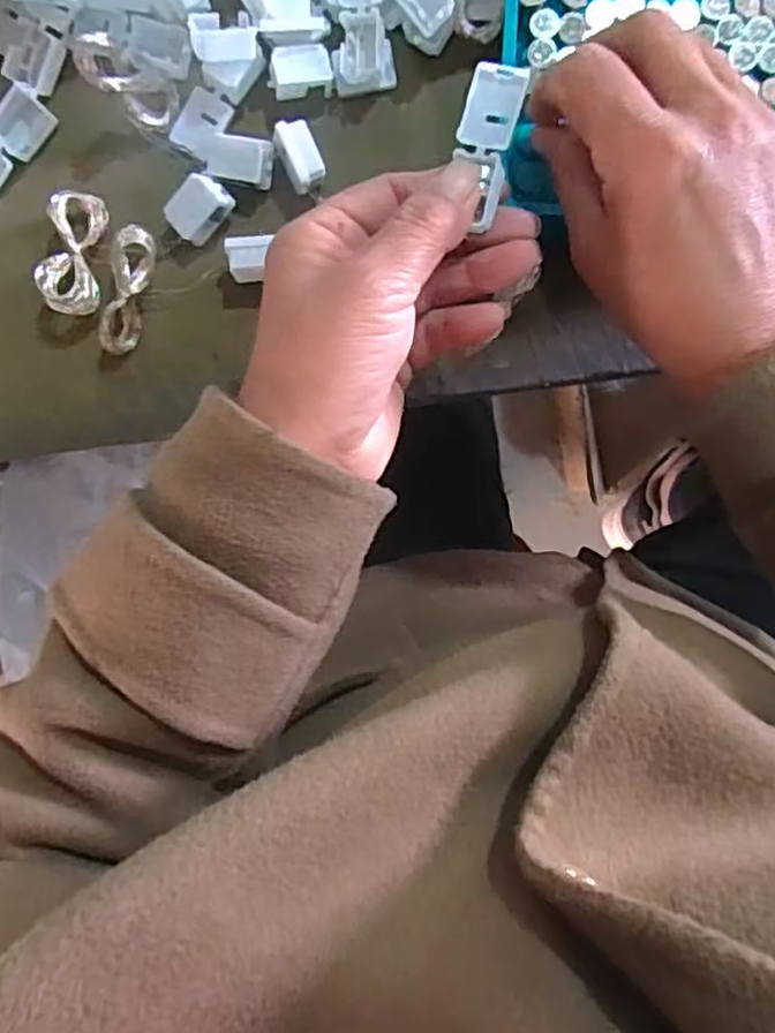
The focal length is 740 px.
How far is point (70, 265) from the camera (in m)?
0.316
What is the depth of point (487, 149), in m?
0.261
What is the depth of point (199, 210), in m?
0.318
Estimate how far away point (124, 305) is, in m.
0.323
